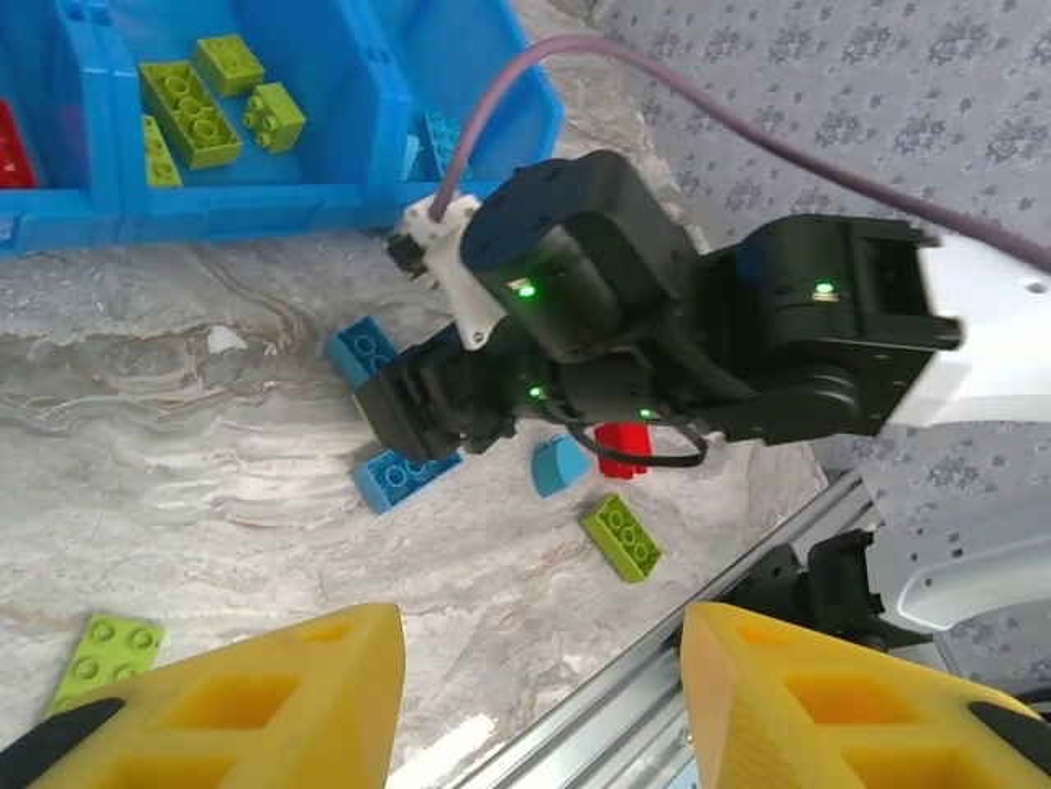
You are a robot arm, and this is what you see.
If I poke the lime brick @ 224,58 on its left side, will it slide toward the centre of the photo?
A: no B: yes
B: yes
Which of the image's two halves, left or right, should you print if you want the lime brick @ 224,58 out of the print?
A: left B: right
B: right
